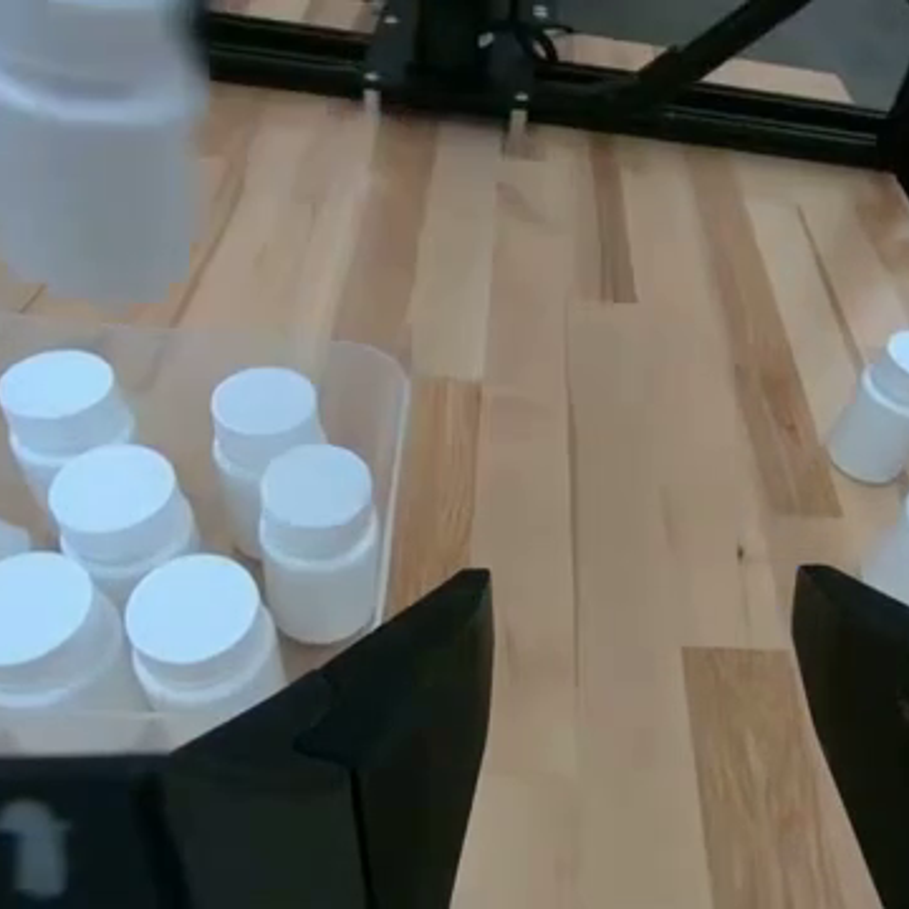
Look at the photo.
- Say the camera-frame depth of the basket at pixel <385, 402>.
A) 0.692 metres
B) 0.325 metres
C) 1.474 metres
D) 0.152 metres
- B) 0.325 metres
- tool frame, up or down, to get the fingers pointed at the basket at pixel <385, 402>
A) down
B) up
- A) down
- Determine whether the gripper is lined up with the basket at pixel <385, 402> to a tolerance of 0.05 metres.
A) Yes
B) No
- B) No
